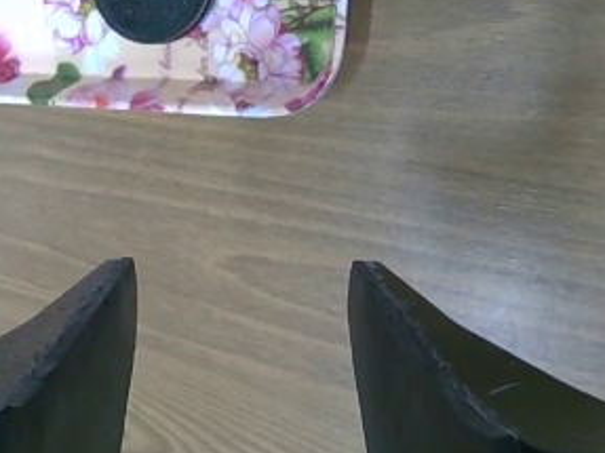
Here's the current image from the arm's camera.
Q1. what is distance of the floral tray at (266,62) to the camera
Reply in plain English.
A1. The distance between the lens and the floral tray at (266,62) is 272 mm.

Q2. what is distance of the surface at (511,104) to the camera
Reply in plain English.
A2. The distance between the lens and the surface at (511,104) is 247 mm.

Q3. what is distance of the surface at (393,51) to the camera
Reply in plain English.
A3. The distance between the lens and the surface at (393,51) is 258 mm.

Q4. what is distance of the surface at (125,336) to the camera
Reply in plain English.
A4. The distance between the lens and the surface at (125,336) is 139 mm.

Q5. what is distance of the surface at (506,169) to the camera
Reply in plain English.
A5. The distance between the lens and the surface at (506,169) is 251 mm.

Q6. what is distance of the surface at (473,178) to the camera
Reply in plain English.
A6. The distance between the lens and the surface at (473,178) is 256 mm.

